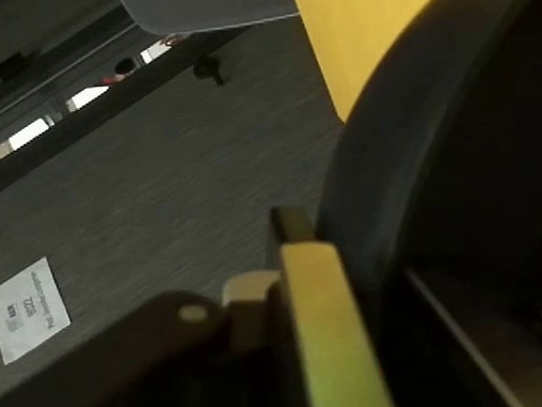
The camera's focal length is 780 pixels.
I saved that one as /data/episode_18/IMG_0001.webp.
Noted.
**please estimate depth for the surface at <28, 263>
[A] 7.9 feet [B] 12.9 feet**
A

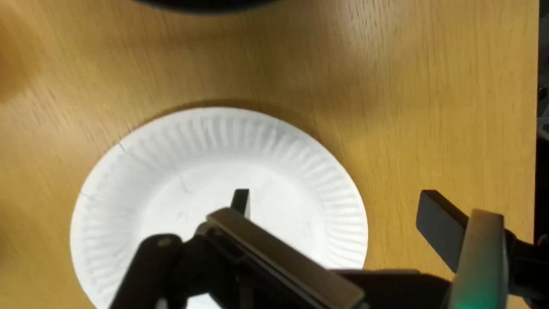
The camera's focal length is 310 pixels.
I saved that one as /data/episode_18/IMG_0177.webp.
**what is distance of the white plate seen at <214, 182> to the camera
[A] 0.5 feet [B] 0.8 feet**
B

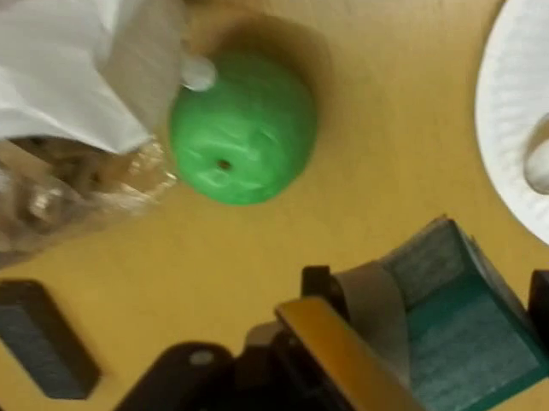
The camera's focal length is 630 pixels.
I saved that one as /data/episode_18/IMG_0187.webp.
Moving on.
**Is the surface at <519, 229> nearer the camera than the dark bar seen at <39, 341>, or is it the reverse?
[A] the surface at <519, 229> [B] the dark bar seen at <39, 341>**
A

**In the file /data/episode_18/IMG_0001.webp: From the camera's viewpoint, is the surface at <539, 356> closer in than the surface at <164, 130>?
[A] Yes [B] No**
A

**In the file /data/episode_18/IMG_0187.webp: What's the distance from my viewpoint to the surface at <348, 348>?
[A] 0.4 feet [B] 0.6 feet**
A

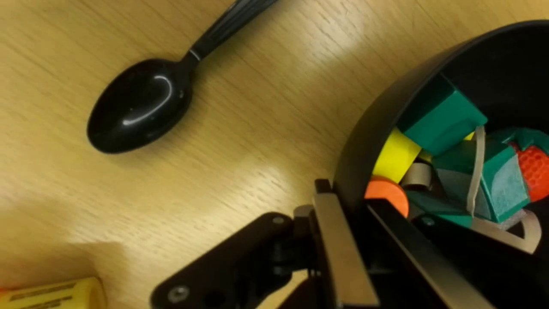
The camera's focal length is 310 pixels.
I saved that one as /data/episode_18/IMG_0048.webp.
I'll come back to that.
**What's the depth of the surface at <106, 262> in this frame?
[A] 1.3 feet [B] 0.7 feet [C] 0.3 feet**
B

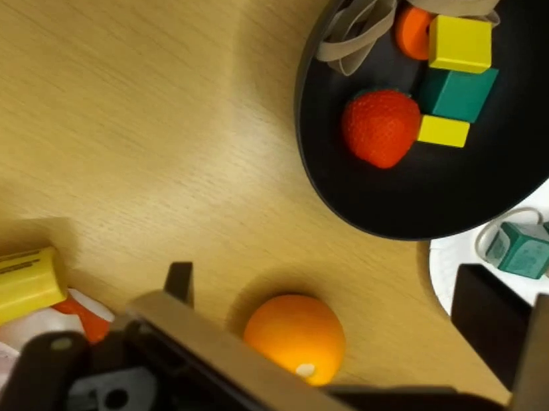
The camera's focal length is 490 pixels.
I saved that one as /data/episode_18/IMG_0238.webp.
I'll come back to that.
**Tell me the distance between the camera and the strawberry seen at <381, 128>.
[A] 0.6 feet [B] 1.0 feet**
B

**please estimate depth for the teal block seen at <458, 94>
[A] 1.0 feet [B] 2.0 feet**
A

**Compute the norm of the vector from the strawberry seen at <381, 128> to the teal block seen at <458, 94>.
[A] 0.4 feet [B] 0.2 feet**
B

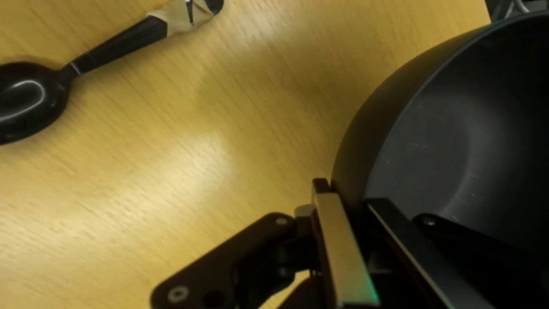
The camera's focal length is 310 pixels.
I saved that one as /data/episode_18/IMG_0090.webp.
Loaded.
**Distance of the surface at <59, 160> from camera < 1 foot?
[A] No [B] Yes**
B

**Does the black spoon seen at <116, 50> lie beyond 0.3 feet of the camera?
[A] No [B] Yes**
B

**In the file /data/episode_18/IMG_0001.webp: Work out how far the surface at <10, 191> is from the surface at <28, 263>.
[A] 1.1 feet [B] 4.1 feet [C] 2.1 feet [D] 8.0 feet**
A

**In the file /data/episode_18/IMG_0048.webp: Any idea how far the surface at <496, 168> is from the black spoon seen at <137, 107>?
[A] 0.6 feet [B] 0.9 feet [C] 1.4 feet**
A

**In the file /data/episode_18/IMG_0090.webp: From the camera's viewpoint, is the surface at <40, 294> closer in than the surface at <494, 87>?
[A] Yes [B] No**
B

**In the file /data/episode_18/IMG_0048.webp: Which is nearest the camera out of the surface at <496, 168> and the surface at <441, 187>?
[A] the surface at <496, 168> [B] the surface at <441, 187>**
A

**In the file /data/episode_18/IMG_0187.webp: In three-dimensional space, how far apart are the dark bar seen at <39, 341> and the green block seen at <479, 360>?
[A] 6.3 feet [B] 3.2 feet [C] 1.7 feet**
C

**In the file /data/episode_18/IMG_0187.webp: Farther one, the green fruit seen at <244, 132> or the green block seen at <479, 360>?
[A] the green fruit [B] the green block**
A

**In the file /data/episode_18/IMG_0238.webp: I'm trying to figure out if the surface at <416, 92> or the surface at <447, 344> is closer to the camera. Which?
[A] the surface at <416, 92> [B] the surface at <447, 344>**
A

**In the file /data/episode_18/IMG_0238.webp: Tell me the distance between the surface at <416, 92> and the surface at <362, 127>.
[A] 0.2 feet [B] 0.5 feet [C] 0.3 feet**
A

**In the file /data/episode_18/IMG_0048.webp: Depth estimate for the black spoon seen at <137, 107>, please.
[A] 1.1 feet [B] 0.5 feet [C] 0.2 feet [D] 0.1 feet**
B

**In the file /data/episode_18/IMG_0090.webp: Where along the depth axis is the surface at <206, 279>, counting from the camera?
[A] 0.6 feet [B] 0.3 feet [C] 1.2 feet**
B

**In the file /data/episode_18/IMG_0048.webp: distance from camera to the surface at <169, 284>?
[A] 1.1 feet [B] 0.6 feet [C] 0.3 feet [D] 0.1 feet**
C

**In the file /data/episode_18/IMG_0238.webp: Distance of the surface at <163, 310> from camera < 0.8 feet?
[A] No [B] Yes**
B

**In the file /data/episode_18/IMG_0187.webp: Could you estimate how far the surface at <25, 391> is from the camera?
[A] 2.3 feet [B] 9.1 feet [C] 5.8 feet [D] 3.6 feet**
A

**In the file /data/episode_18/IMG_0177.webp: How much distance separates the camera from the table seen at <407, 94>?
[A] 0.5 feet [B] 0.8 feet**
B

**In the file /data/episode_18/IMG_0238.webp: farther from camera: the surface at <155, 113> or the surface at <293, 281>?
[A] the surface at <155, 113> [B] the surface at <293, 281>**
B

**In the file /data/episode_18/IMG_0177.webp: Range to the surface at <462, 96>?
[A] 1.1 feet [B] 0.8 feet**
B

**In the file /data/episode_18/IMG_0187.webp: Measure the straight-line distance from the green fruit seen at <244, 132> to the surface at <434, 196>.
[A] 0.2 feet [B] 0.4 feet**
B

